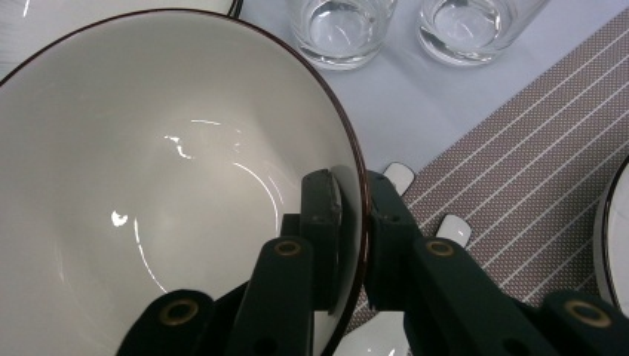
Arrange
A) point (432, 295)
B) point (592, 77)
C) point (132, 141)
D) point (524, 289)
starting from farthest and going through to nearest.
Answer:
point (592, 77), point (524, 289), point (132, 141), point (432, 295)

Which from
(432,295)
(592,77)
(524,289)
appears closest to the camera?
(432,295)

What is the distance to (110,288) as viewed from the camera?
149 millimetres

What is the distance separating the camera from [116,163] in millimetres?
151

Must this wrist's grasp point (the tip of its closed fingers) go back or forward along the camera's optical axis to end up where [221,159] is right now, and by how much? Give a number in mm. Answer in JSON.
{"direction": "forward", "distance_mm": 54}

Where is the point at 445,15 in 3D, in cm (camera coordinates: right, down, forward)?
(9.4, -11.6, 22.9)

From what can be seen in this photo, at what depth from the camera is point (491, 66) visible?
21.5cm

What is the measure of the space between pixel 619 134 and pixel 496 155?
7.7cm

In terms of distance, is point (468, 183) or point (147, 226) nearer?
point (147, 226)

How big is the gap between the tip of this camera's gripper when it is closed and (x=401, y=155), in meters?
0.101

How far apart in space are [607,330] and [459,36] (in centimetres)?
21.7

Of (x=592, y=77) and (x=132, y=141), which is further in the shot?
(x=592, y=77)

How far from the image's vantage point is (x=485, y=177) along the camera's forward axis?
19.4cm

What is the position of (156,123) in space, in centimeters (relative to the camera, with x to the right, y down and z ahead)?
(-7.4, -2.5, 15.1)

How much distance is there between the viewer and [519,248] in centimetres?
18.1

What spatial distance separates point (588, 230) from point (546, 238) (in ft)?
0.079

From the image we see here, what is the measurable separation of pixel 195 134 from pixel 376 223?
115 mm

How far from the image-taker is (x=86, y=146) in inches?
5.34

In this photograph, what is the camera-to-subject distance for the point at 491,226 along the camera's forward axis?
0.607ft

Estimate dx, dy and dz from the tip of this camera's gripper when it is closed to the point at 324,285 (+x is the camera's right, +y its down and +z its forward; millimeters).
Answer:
(-6, 20, -34)

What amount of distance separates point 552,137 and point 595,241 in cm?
7.0

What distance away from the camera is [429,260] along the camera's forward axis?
66 mm

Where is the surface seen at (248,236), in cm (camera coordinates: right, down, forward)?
(-3.4, 3.1, 16.7)

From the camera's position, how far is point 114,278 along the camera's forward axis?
153mm

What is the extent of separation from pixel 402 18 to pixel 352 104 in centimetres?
7.8

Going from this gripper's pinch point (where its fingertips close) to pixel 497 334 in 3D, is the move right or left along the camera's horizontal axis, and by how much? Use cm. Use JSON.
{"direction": "right", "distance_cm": 1.9}

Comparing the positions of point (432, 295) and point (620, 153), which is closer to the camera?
point (432, 295)
